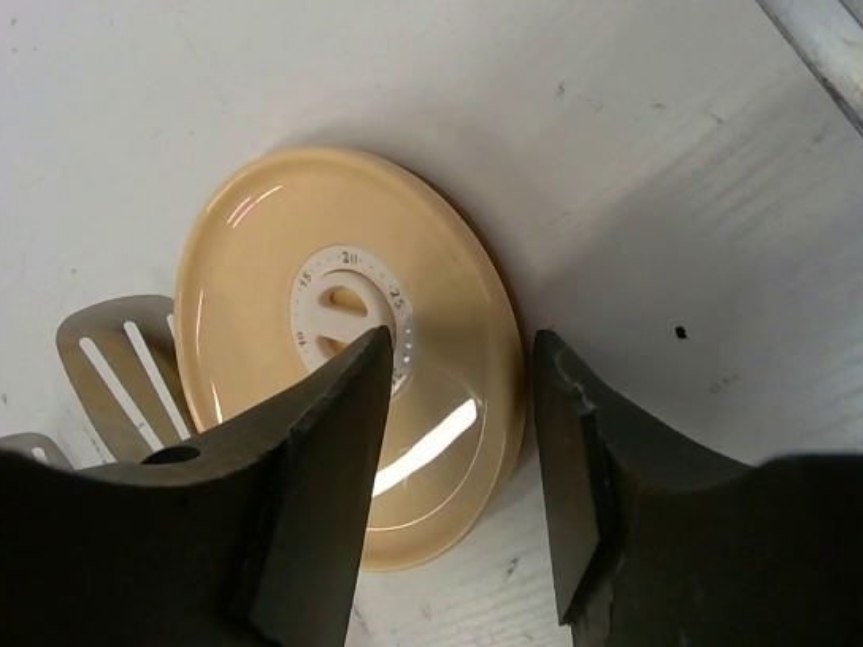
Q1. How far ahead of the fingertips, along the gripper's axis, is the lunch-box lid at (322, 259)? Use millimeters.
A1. Along the tool axis, the lunch-box lid at (322, 259) sits beyond the tool tip by 25 millimetres.

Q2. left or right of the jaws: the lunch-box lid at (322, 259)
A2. To grasp the lunch-box lid at (322, 259), the jaws have to slide left.

